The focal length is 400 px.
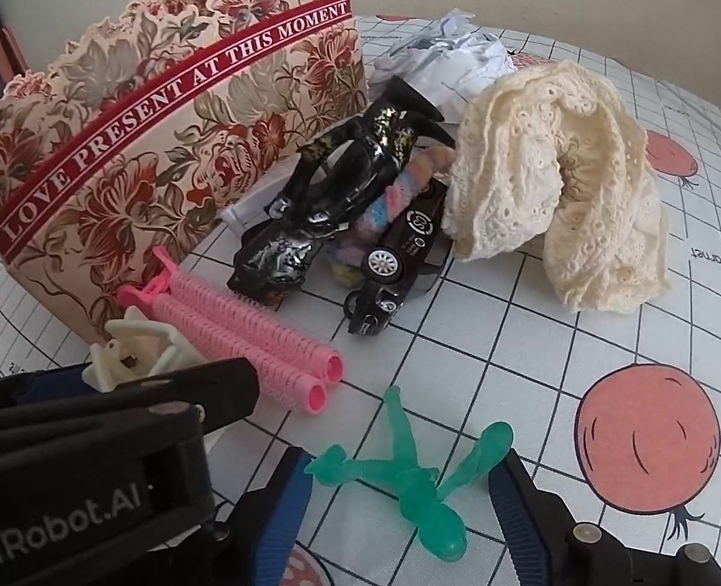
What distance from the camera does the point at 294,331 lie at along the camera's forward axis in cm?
13.1

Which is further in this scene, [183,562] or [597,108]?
[597,108]

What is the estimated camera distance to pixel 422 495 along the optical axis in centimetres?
10.6

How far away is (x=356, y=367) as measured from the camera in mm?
144

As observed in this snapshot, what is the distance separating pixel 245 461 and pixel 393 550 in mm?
60

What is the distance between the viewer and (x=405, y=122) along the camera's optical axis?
0.412 ft

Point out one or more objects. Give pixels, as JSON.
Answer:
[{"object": "cream lace cloth", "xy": [564, 181]}]

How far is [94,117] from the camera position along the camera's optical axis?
119 mm

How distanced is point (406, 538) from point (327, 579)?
0.096 feet

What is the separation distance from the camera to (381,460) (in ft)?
0.392

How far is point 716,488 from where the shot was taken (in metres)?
0.091

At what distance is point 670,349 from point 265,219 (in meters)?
0.183

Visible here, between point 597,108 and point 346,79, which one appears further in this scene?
point 346,79

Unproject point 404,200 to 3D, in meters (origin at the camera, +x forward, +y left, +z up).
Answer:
(0.135, -0.015, 0.032)

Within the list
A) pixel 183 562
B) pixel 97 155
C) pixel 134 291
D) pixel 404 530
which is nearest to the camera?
pixel 183 562

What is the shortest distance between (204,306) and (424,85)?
15.0 cm

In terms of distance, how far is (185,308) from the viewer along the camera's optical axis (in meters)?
0.144

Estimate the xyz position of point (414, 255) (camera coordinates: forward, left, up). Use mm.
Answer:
(135, -18, 13)
